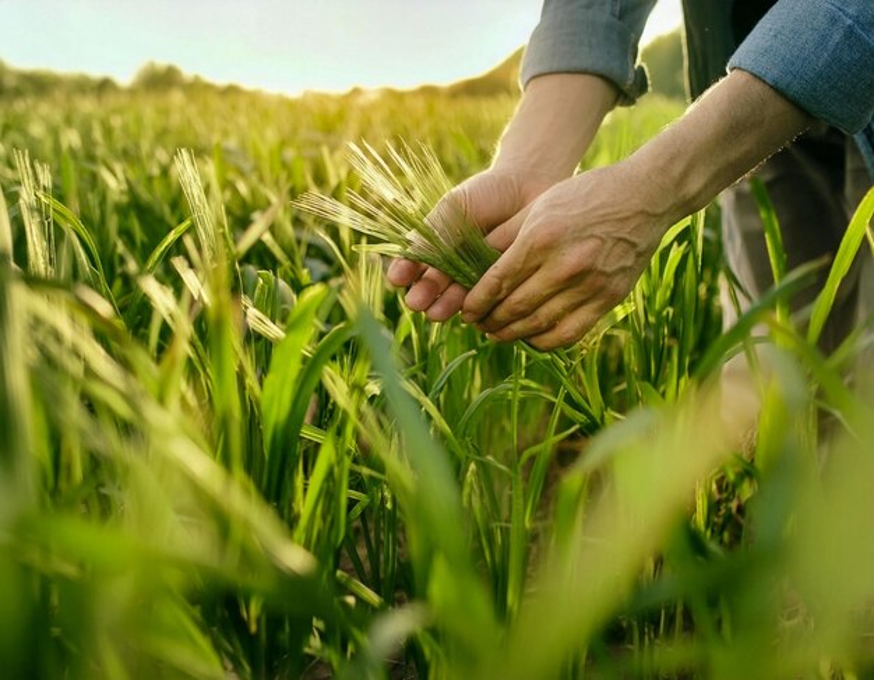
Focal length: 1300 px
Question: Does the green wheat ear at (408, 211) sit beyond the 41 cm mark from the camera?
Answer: Yes

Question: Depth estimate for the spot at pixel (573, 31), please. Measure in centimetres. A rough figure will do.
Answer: 131

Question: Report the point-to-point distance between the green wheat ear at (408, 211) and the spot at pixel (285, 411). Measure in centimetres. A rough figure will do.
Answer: 26

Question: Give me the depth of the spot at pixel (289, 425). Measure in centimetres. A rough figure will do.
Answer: 81

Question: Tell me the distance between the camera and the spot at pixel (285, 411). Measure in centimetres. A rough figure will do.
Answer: 80

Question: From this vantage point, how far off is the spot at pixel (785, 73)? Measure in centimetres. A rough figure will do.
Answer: 108

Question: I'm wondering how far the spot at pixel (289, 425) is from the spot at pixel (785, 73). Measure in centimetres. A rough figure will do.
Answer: 54

